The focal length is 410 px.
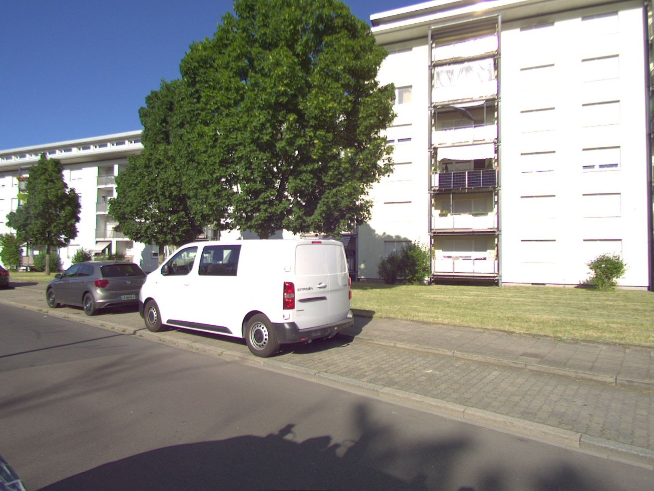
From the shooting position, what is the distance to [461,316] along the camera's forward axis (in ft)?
31.2

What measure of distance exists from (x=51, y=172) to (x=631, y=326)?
3351cm

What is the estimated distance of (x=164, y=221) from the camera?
2188cm

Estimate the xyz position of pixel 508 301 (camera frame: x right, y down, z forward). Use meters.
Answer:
(5.94, 1.78, 13.79)

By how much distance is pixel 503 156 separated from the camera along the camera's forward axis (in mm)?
27695

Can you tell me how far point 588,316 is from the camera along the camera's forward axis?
9780 mm

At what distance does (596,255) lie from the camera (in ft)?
85.1

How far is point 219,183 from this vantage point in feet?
46.7

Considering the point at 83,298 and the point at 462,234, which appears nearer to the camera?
the point at 83,298

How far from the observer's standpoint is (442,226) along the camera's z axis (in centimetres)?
2709

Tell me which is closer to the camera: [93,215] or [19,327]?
[19,327]

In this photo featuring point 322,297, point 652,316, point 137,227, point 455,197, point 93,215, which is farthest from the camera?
point 93,215

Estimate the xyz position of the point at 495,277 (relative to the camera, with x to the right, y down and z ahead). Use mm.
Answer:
(10540, 1958, 26233)

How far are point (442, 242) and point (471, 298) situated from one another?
15338 mm

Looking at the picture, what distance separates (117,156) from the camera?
4060 centimetres

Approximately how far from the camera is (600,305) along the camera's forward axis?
12843 mm

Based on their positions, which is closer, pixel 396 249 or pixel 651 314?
pixel 651 314

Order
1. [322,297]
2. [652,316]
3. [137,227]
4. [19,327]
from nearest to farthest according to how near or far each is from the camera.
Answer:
[322,297], [19,327], [652,316], [137,227]

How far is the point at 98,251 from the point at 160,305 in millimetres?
38271

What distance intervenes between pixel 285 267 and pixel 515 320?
5596mm

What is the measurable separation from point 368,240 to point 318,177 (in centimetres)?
1666

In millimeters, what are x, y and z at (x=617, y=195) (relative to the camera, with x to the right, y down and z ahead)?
(17520, -2923, 25726)

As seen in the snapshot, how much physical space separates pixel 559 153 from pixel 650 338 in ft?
75.0
